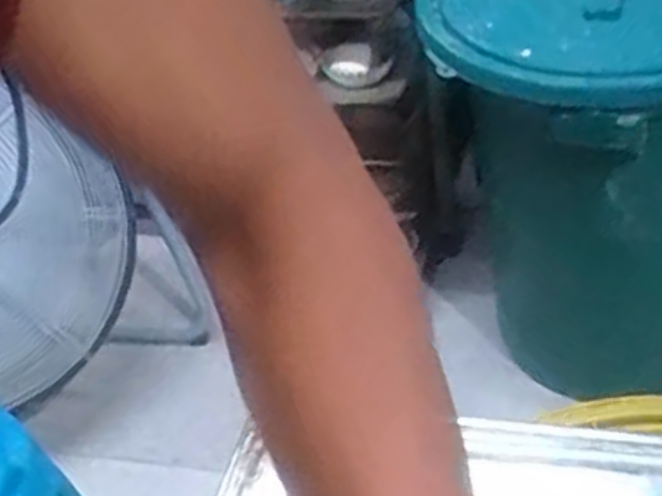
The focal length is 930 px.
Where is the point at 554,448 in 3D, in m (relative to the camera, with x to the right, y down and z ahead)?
(0.136, 0.122, 0.548)

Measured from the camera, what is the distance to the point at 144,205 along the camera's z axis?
1380mm

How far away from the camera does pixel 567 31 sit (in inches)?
37.72

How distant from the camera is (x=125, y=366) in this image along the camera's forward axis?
143.2 cm

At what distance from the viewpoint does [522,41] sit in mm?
986

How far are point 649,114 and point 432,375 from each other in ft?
2.190

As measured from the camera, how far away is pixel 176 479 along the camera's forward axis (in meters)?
1.284

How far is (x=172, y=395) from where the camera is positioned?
138.5 centimetres

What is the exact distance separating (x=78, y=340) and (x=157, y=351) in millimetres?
171

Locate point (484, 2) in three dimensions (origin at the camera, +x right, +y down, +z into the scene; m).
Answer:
(0.171, -0.269, 1.051)

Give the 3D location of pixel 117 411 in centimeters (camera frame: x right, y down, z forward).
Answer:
(-30.4, 23.9, 138.3)

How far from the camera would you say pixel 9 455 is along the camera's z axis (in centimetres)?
56.2

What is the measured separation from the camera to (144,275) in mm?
1500

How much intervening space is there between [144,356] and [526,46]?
2.514ft

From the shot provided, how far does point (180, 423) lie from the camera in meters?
1.341
